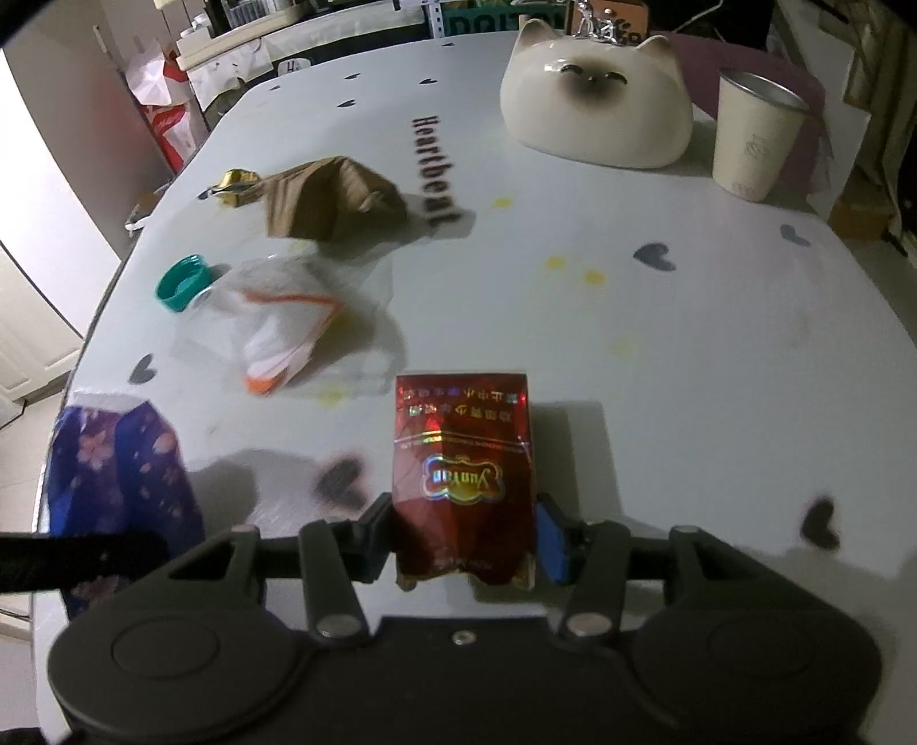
1. Suppose an object were set at the exact midpoint of the cup at x=762, y=114 and the red packet at x=463, y=492. Would it show up left of the cup at x=762, y=114 in the image?
yes
2. If the wrist camera were aimed at the red packet at x=463, y=492, which way should it pan to aim at the cup at x=762, y=114, right or left?
right
